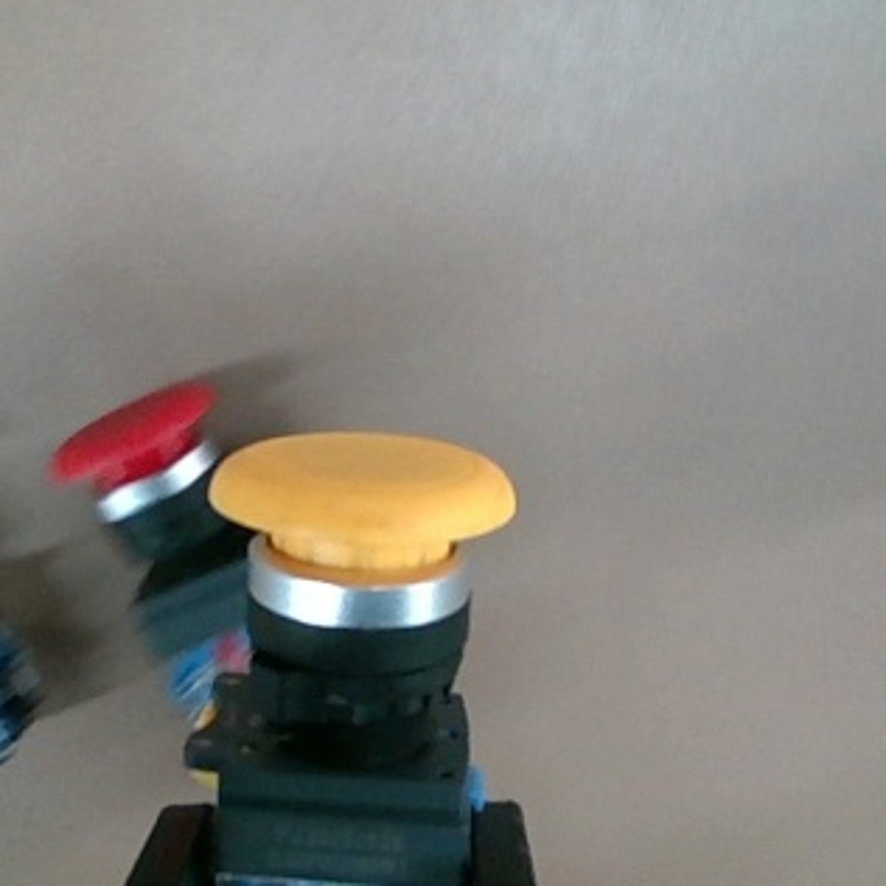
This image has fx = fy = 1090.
Leave the rightmost of the two items and take the other. Which one gets taken, the red button @ [138, 438] or the yellow cap @ [337, 500]? Answer: the red button
A rope from the camera is just long enough to reach the red button @ [138, 438]. Would it reach the yellow cap @ [337, 500] too? Answer: yes
Advising a photographer using on-camera flash on two matching objects: which risks being overexposed, the yellow cap @ [337, 500] or the red button @ [138, 438]? Answer: the yellow cap
Which direction, right or left, should a viewer glance to move from the red button @ [138, 438] over to the yellow cap @ [337, 500] in this picture? Answer: right
